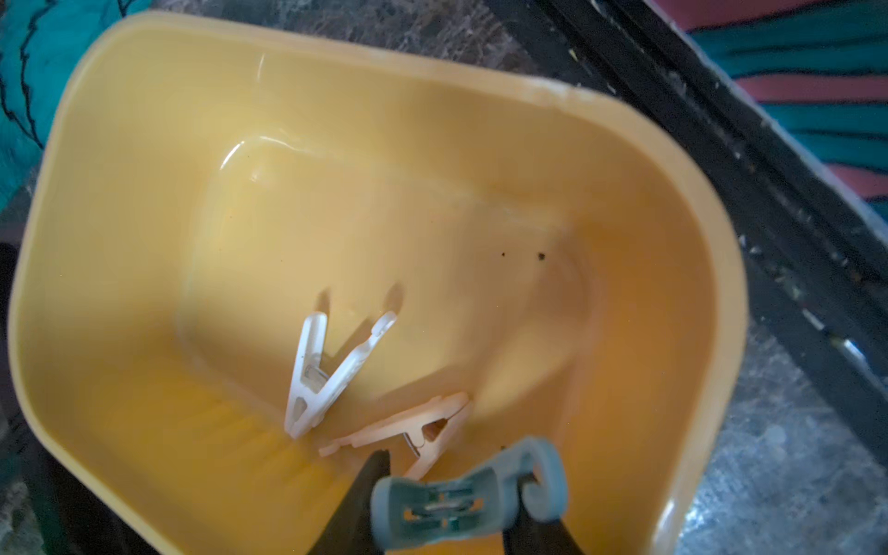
to reach the yellow tray @ (273, 176) the gripper should move how much each direction in its frame
Give it in cm.
left: 9.4 / up: 6.1 / forward: 11.6
lateral delta fingertips to the clothespin @ (430, 422)
Give it in cm.
left: 0.5
How far in the gripper's pointing direction does the clothespin @ (430, 422) lie beyond the fingertips (cm)?
3.9
